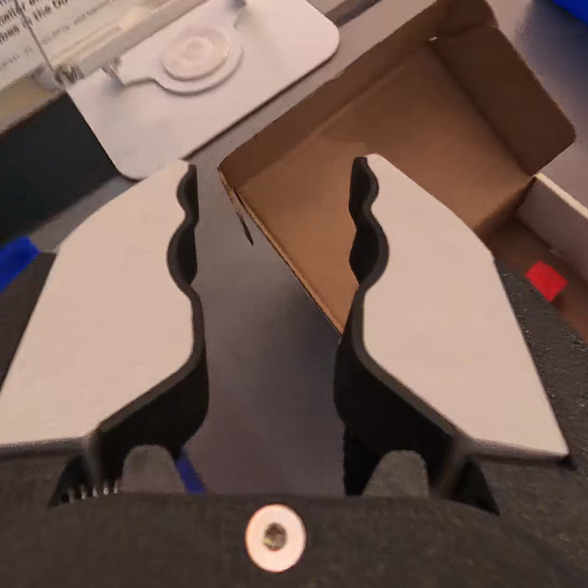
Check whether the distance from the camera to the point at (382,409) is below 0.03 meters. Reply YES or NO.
NO

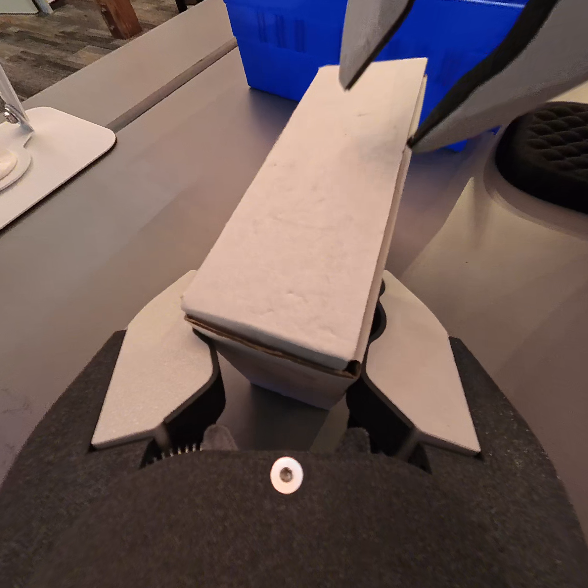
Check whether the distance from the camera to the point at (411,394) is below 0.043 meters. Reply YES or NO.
NO

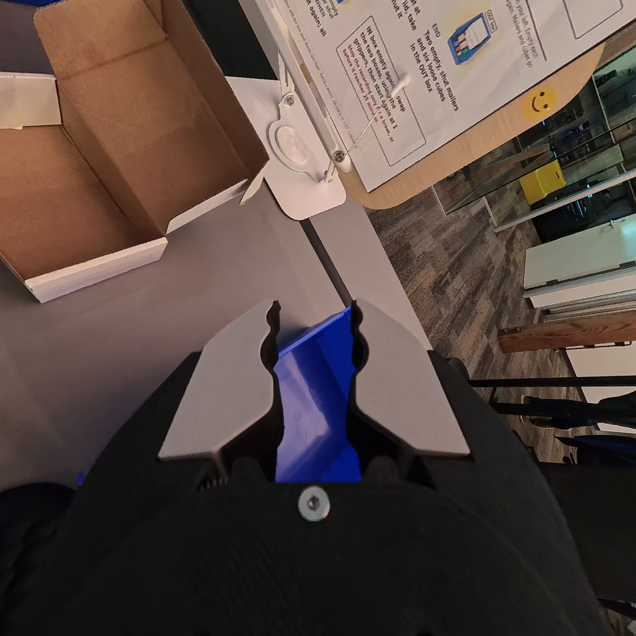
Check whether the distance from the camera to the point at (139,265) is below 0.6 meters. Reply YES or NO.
YES

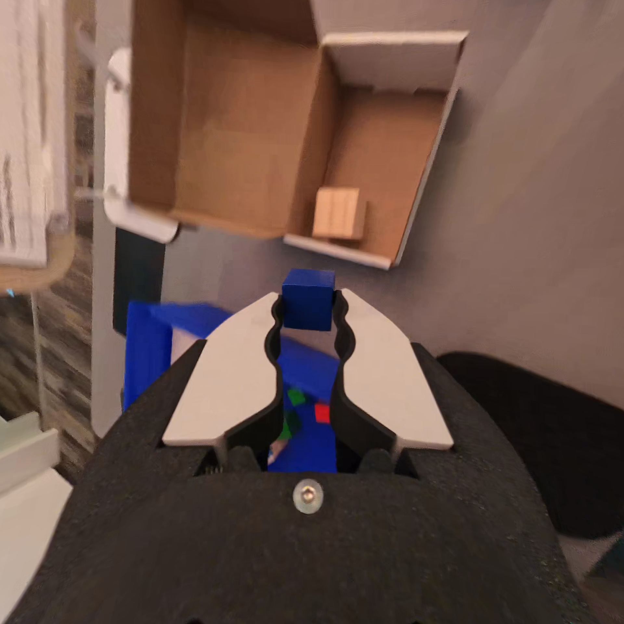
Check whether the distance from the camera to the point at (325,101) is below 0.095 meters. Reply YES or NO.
NO

